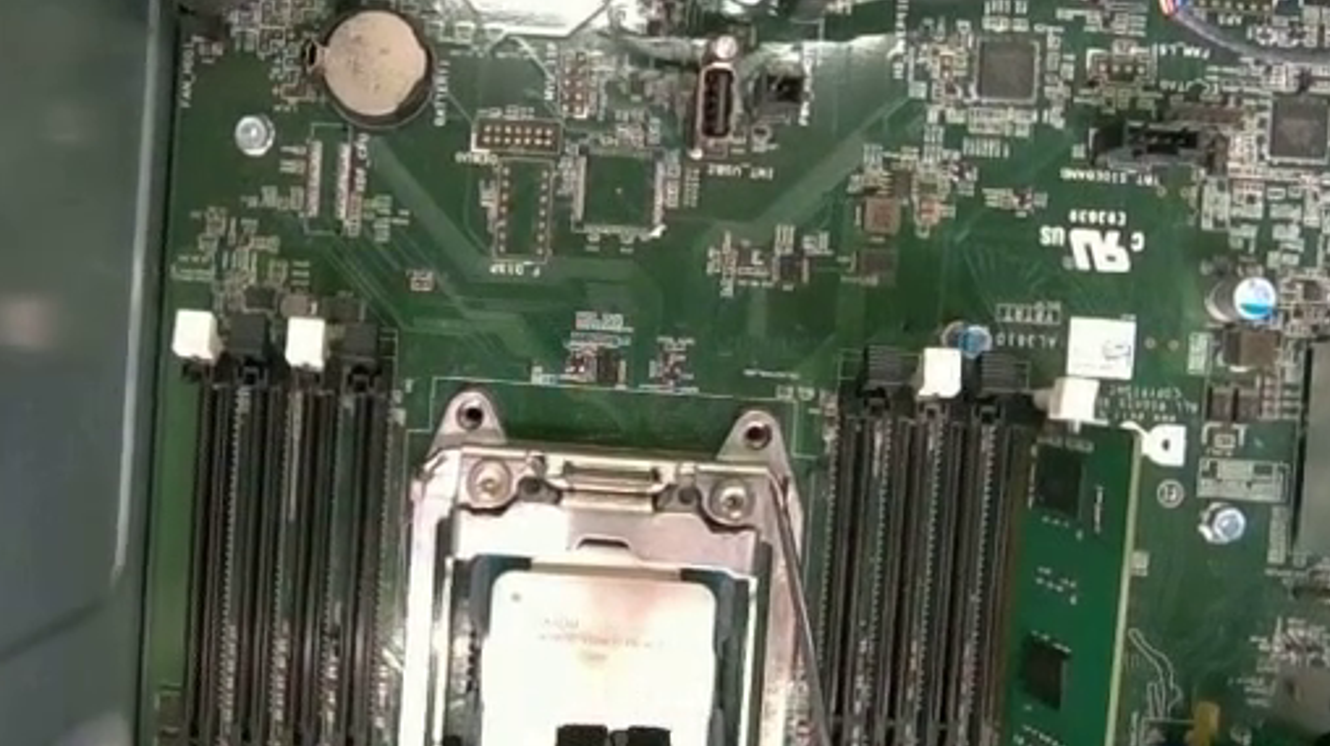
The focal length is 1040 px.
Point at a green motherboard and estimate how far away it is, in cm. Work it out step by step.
Position in the image: (637, 187)
Edges: (158, 430), (1302, 430)
Size in pixels = 1302 - 158 = 1144 px
Real size: about 22.5 cm
Distance = focal length * real size / size in pixels = 1040 * 22.5 / 1144 = 20.5 cm
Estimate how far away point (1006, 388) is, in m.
0.185
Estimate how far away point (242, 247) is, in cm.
20.5
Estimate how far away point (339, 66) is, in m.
0.198
